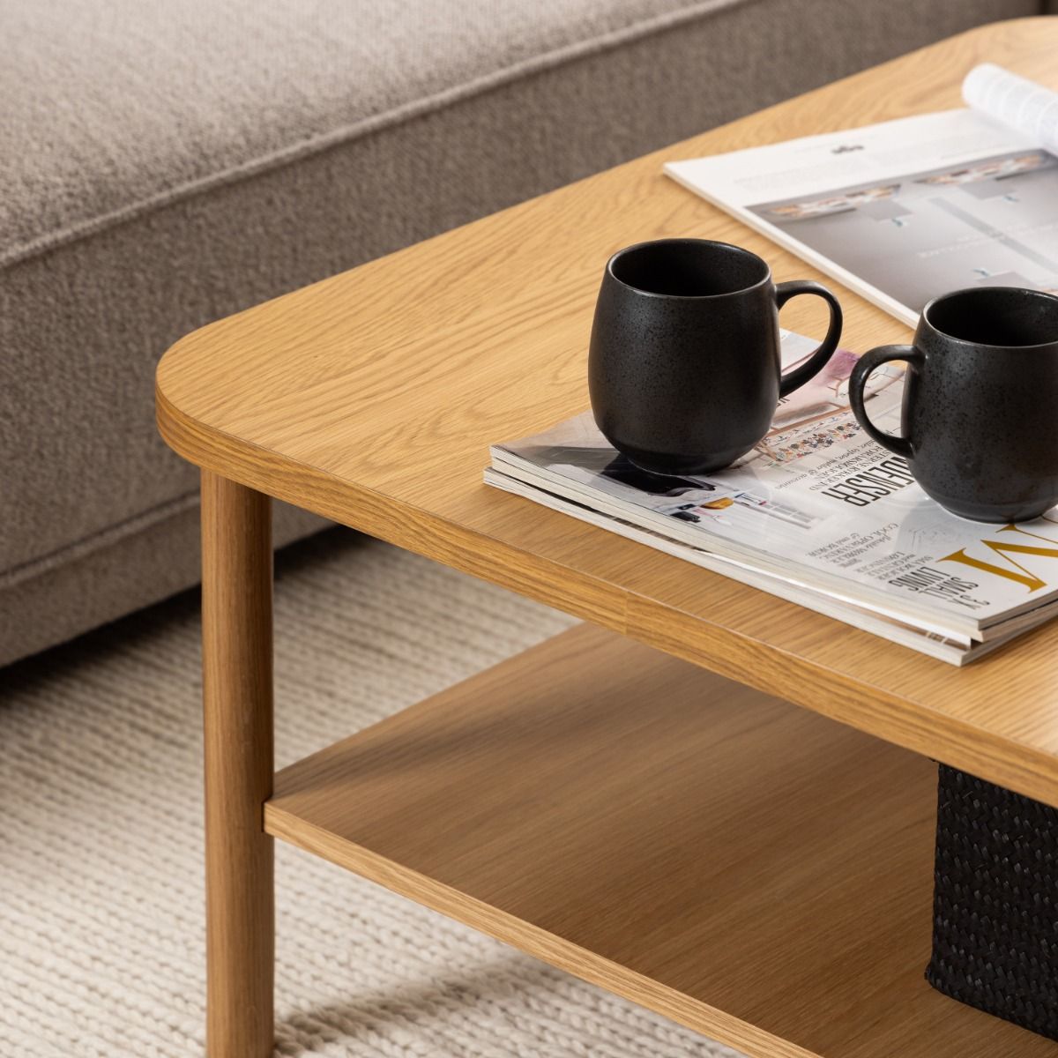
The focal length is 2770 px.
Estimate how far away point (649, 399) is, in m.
1.308
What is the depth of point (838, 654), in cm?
121.9
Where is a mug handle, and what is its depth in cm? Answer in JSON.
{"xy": [827, 340], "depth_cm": 135.2}
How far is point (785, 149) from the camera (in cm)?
179.0
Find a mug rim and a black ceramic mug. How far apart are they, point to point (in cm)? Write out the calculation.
Mug rim: pixel (682, 242), depth ≈ 137.0 cm
Black ceramic mug: pixel (692, 353), depth ≈ 129.9 cm
Gap in the image plane ≈ 5.9 cm
Depth gap = 137.0 - 129.9 = 7.1 cm
Distance = √(gap in the image plane² + depth gap²) = √(5.9² + 7.1²) = 9.2 cm
